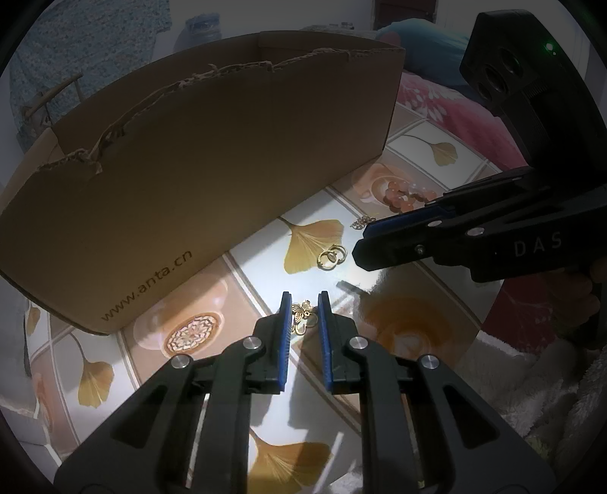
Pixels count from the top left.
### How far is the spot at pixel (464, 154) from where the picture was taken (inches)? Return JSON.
{"result_in": 8.4}

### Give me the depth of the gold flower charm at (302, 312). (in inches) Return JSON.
{"result_in": 5.0}

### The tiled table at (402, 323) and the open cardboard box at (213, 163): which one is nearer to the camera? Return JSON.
{"result": "open cardboard box"}

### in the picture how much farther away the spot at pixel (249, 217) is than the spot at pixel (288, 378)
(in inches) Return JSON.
{"result_in": 1.5}

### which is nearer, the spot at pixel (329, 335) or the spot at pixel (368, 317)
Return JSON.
{"result": "spot at pixel (329, 335)"}

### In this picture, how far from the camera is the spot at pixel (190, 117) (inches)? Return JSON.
{"result_in": 2.9}

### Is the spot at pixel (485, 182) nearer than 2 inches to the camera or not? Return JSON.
{"result": false}

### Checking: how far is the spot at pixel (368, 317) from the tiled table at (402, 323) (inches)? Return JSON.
{"result_in": 0.8}

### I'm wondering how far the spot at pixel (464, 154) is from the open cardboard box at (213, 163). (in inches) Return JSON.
{"result_in": 10.5}

